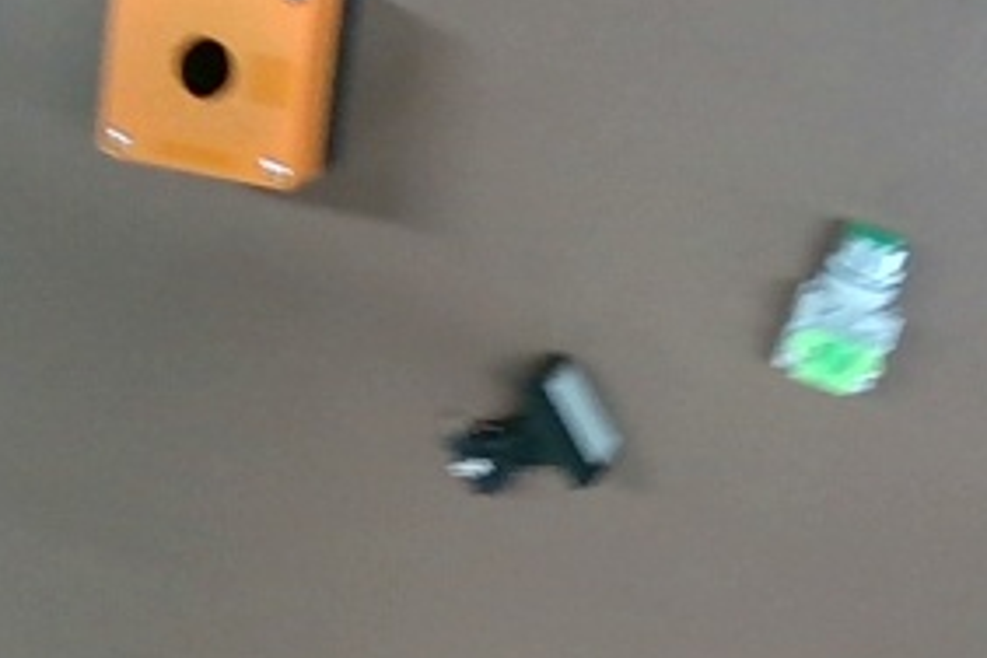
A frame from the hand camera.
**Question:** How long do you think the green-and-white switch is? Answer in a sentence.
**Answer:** The maximum extent of the green-and-white switch is roughly 2.7 inches.

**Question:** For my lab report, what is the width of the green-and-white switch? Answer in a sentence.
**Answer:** A grasp on the green-and-white switch requires a jaw opening of about 1.8 inches.

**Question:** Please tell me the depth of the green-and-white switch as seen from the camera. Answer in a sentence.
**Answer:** The camera sees the green-and-white switch at a depth of 20.8 inches.

